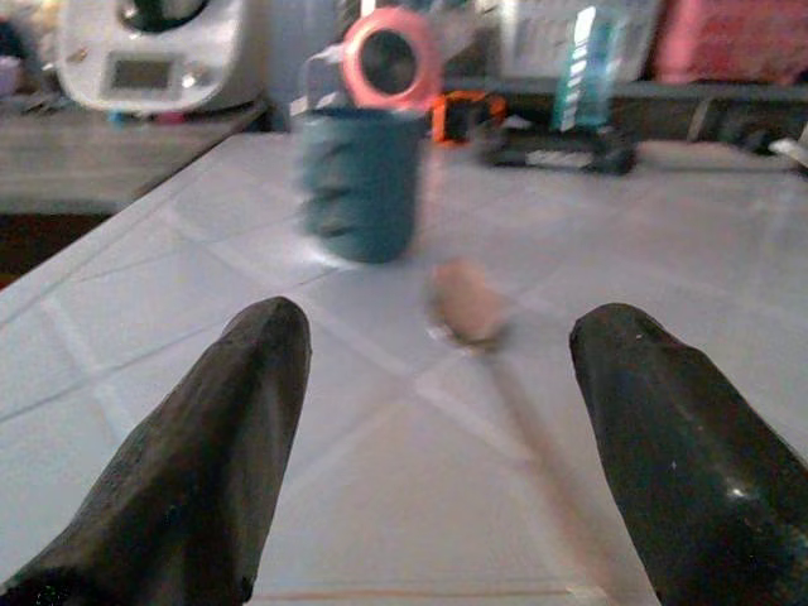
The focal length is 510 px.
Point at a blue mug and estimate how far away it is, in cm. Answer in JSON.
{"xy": [366, 215], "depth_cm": 30.6}
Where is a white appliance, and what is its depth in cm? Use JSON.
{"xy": [203, 62], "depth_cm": 79.1}
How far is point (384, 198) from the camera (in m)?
0.305
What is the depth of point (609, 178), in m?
0.566
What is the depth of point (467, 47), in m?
0.740
